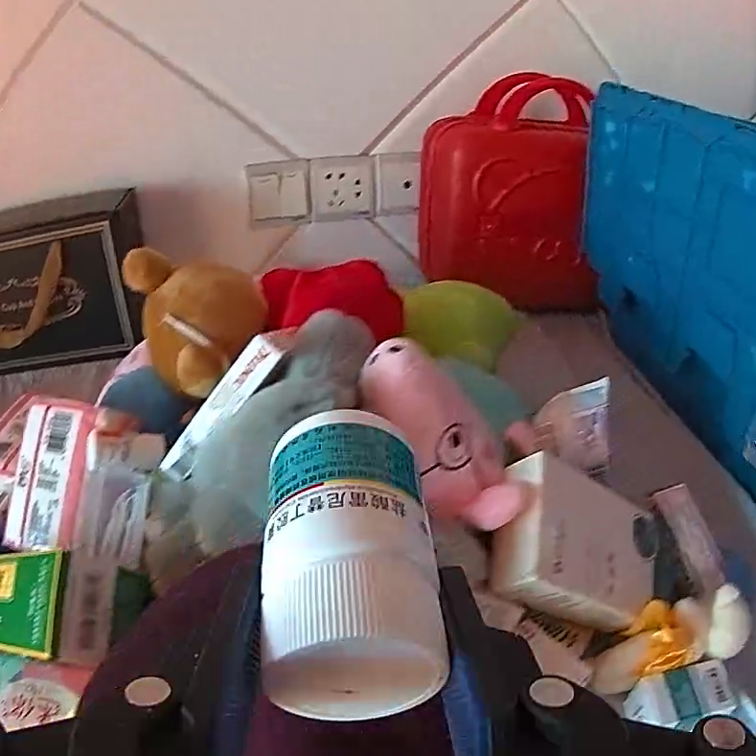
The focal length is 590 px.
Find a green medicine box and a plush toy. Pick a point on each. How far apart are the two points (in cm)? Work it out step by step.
Green medicine box: at (7, 597), depth ≈ 26.7 cm
Plush toy: at (459, 459), depth ≈ 30.7 cm
Gap in the image plane ≈ 25.1 cm
Depth gap = 30.7 - 26.7 = 4.0 cm
Total distance = √(gap in the image plane² + depth gap²) = √(25.1² + 4.0²) = 25.4 cm
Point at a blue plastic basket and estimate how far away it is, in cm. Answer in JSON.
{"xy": [746, 251], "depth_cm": 33.8}
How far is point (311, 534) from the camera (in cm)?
10.1
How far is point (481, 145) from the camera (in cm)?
57.4
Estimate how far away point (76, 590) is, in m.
0.247
